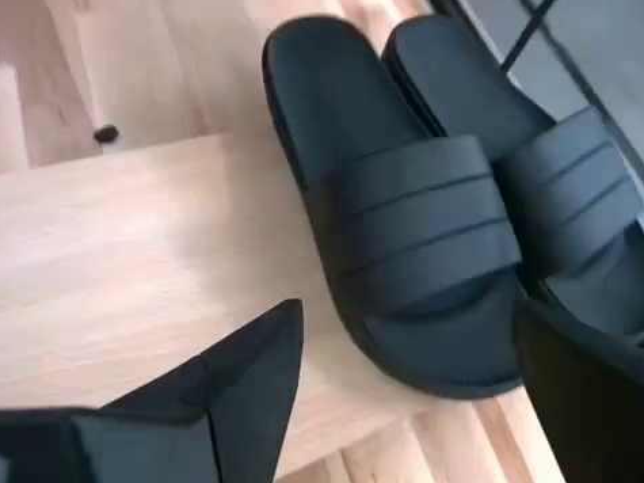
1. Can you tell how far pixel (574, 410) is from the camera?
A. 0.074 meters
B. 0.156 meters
A
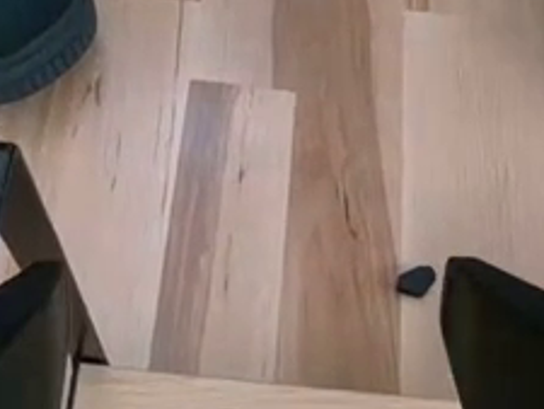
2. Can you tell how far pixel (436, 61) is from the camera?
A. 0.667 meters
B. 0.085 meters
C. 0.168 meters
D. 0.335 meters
D
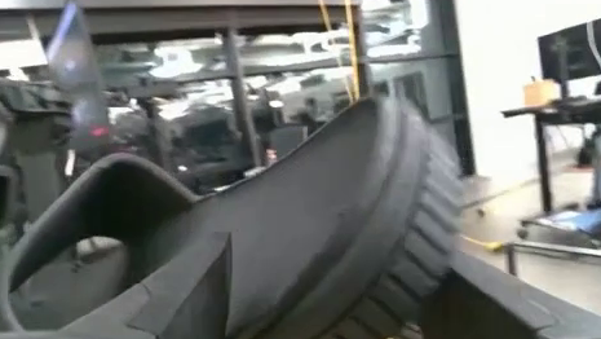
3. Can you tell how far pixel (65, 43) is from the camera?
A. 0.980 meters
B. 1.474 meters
A
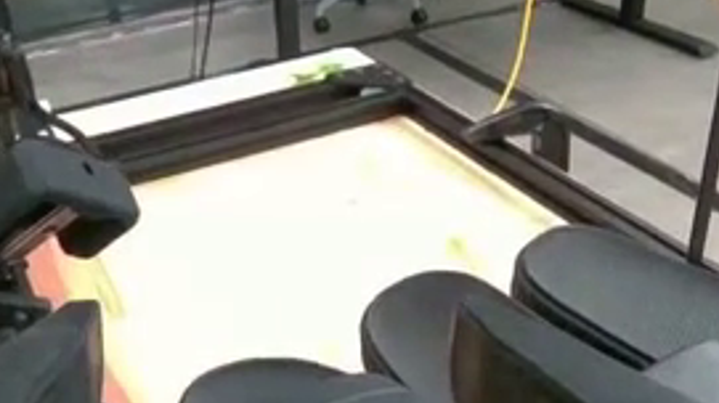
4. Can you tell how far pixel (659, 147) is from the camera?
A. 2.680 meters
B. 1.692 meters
A
